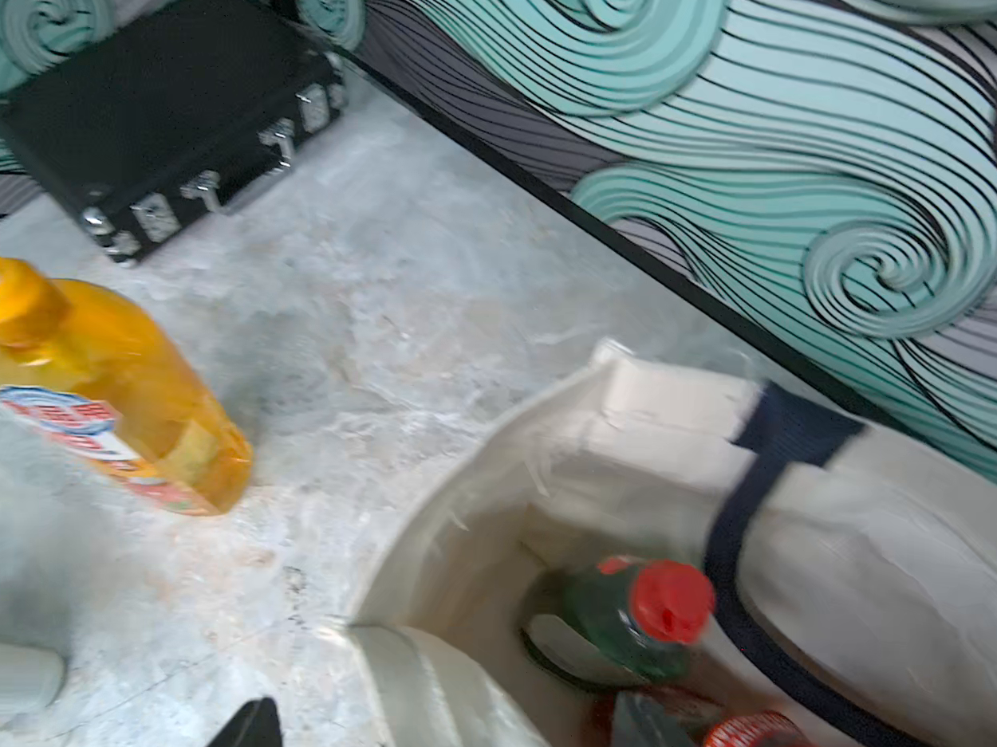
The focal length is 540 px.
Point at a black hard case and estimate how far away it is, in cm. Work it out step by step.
Position in the image: (168, 108)
Edges: (46, 191), (304, 35)
Span in the image = sqrt((304 - 46)^2 + (191 - 35)^2) = 301 px
Real span ≈ 29.8 cm
Distance = focal length * real span / span in the image = 540 * 29.8 / 301 = 53.5 cm
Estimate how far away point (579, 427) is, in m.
0.25
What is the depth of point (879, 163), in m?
0.39
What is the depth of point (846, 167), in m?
0.40
